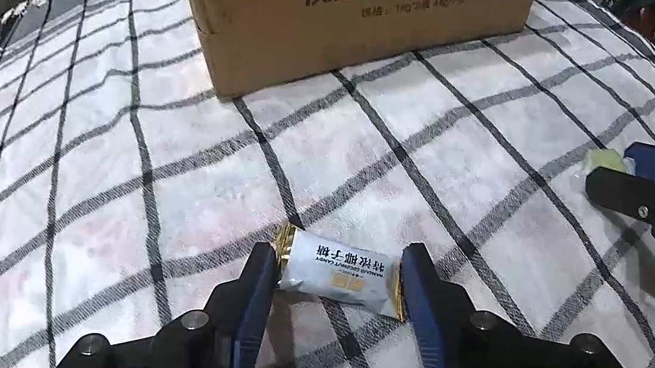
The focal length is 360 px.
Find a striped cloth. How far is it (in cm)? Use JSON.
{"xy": [91, 189], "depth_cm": 15.2}
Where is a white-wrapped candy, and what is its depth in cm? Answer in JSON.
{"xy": [321, 266], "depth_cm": 11.6}
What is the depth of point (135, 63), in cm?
22.1
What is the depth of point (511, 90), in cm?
20.0
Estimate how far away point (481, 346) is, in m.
0.067
